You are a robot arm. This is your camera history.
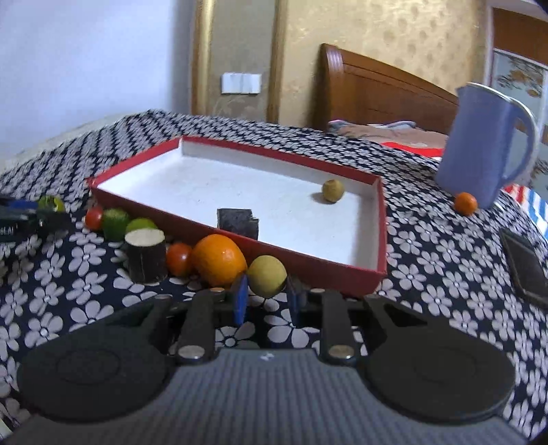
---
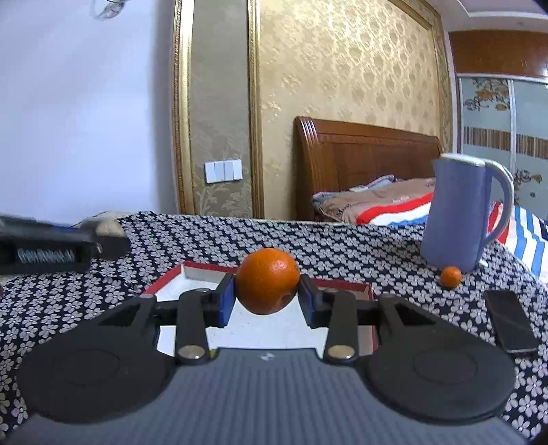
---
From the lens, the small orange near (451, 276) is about 0.362 m away.
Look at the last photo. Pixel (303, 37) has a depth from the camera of 1.198 m.
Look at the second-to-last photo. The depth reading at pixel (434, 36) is 1.289 m.
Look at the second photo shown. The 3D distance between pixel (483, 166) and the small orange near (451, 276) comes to 0.224 m.
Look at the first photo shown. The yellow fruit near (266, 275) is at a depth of 0.141 m.
